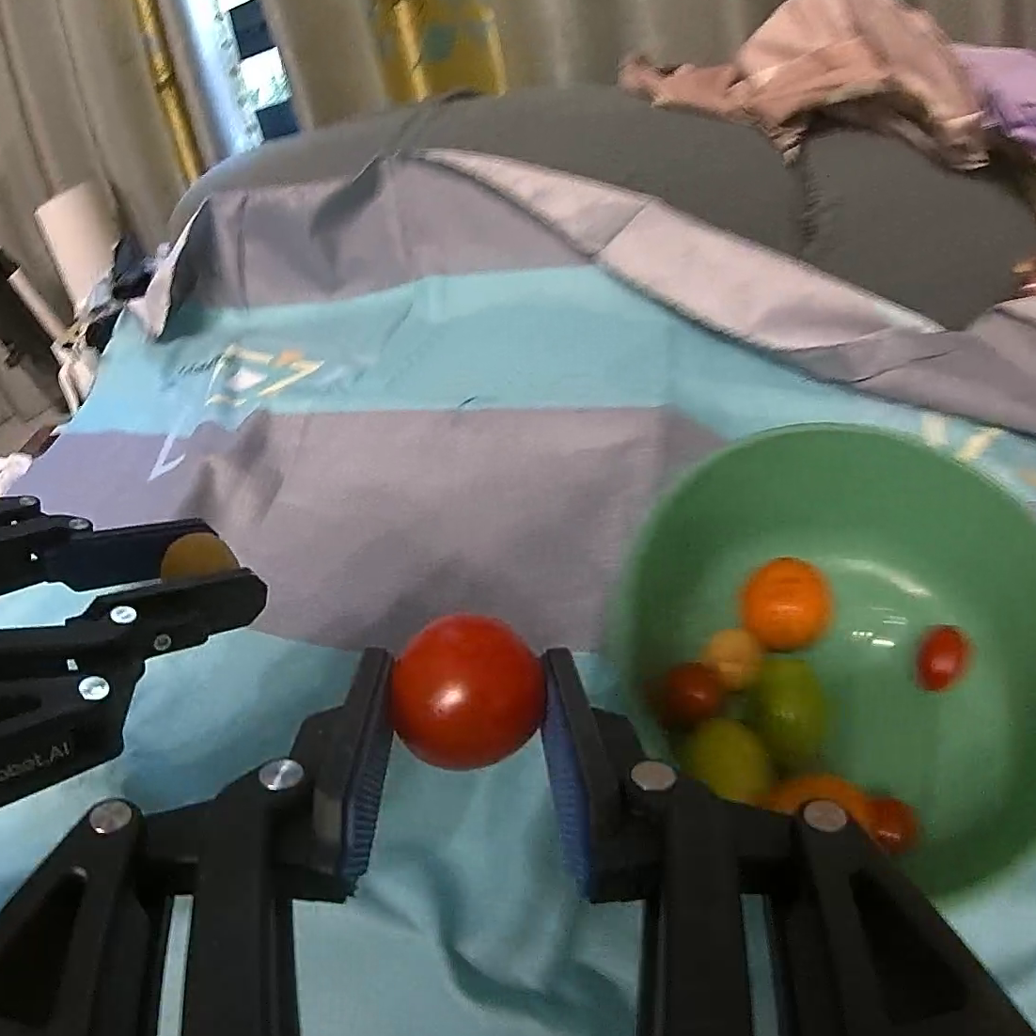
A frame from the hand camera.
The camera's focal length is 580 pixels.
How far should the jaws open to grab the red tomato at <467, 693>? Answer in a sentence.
It measures about 31mm.
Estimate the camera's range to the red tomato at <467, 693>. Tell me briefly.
Estimated at 101mm.
